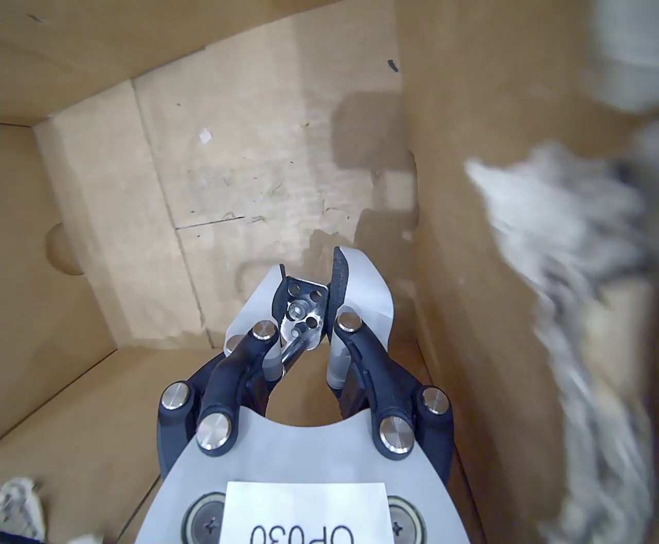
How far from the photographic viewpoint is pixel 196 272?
0.201 m

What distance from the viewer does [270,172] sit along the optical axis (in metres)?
0.168

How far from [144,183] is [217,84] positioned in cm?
9.3

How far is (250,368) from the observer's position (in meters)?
0.075

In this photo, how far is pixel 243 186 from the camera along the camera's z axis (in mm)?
174

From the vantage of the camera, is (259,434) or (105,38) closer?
(259,434)

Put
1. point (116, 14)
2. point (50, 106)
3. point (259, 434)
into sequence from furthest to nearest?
point (50, 106) → point (116, 14) → point (259, 434)

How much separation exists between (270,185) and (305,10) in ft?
0.341

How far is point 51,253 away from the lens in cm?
20.8

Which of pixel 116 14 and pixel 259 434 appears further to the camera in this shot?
pixel 116 14

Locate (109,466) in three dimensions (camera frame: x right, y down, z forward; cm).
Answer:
(-12.3, 12.5, 13.8)

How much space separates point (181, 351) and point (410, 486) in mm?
232

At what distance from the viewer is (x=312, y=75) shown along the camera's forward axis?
146 millimetres

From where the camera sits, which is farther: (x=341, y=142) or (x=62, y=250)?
(x=62, y=250)

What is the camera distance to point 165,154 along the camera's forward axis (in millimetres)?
176

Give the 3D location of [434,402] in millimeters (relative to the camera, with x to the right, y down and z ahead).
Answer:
(34, 40, 68)

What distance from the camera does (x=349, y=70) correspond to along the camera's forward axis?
0.142 metres

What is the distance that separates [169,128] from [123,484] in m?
0.223

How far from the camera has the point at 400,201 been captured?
162mm

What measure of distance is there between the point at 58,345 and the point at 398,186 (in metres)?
0.305

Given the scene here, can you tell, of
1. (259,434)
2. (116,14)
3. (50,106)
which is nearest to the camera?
(259,434)

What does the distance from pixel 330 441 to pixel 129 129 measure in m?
0.229

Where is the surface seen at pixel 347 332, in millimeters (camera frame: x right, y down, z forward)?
(11, 24, 82)
